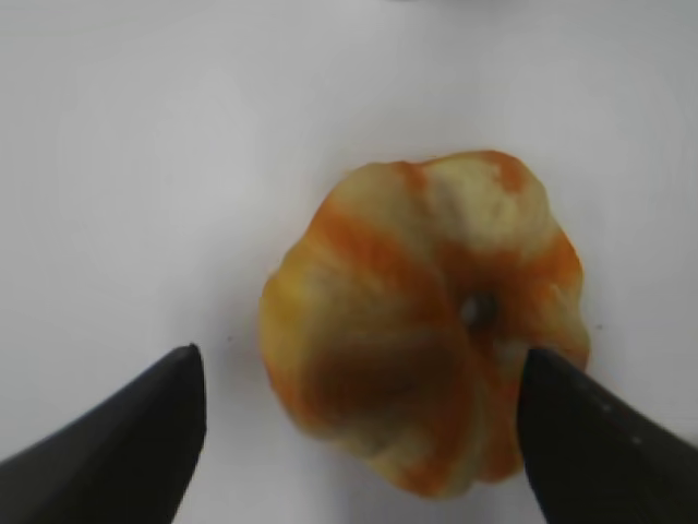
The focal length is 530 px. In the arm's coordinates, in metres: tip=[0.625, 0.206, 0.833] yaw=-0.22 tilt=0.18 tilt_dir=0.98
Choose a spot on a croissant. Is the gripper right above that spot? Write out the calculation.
Croissant: at (425, 321)
Spot straight below the gripper: (357, 367)
Offset right in the image ≈ 0.018 m
Offset up in the image ≈ 0.010 m
Image right, in the arm's axes = (cos(yaw), sin(yaw)) = (cos(-0.22), sin(-0.22)) = (0.976, -0.218)
Image up, in the arm's axes = (-sin(yaw), cos(yaw)) = (0.218, 0.976)
Move = offset right * image right + offset up * image up = 0.018 * (0.976, -0.218) + 0.010 * (0.218, 0.976) = (0.020, 0.006) m
New position = tip + move = (0.625, 0.206) + (0.020, 0.006) = (0.645, 0.212) m
Distance to move = sqrt(0.020^2 + 0.006^2) = 0.021 m
Lined up (within 0.02 m)? 0.021 >= 0.02, so no
